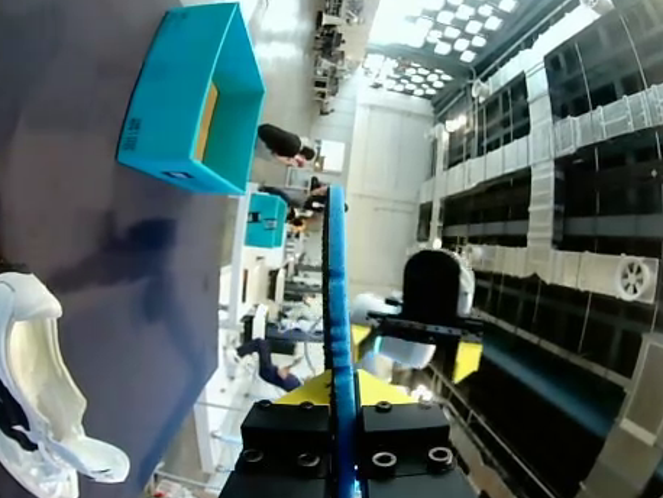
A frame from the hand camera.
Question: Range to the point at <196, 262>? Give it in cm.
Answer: 79.6

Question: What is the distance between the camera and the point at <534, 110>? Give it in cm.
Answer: 404.9

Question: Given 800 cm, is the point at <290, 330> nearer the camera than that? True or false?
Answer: true

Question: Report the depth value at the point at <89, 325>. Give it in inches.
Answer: 13.3

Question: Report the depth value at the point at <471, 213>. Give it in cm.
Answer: 638.7

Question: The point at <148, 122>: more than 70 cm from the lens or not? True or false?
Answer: false

